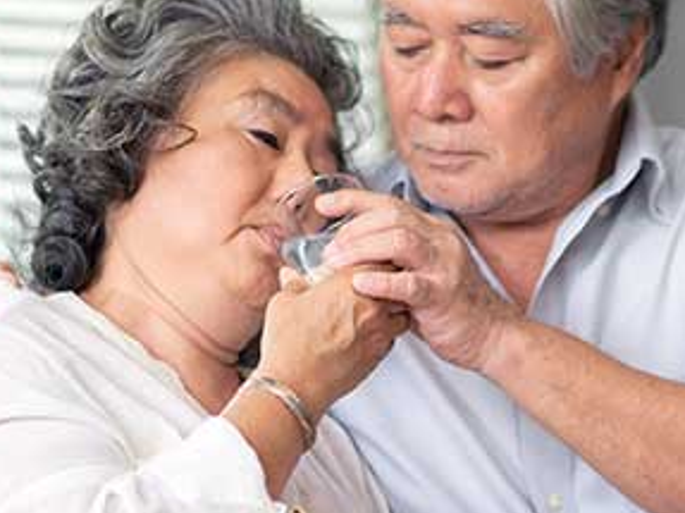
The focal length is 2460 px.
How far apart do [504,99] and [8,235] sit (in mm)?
454

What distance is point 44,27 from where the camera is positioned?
158 inches

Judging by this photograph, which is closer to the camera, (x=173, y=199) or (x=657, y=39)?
(x=173, y=199)

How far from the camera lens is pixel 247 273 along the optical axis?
73.8 inches

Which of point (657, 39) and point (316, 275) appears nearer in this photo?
point (316, 275)

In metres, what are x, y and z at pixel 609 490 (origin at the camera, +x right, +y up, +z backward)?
(0.22, -0.20, -2.06)

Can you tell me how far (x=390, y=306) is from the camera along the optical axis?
6.06 feet

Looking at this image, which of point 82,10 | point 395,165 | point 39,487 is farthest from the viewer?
point 82,10

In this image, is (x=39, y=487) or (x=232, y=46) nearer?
(x=39, y=487)

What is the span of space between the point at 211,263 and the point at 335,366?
16 centimetres

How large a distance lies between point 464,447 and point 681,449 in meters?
0.24

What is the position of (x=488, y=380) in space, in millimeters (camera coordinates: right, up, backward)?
(121, -104, -2055)

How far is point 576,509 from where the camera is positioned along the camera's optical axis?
2071 millimetres

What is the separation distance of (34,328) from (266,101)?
271mm

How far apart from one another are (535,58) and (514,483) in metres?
0.36

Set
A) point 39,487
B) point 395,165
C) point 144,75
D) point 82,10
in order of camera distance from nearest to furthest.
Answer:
point 39,487 → point 144,75 → point 395,165 → point 82,10

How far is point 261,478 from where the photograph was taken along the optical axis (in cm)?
165

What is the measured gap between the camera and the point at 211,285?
188 cm

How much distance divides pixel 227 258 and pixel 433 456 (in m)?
0.31

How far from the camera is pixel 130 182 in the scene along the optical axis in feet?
6.29

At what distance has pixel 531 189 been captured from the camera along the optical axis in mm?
2116

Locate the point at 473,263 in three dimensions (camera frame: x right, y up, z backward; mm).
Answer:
(101, -5, -1899)

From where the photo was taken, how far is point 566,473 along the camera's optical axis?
208 centimetres
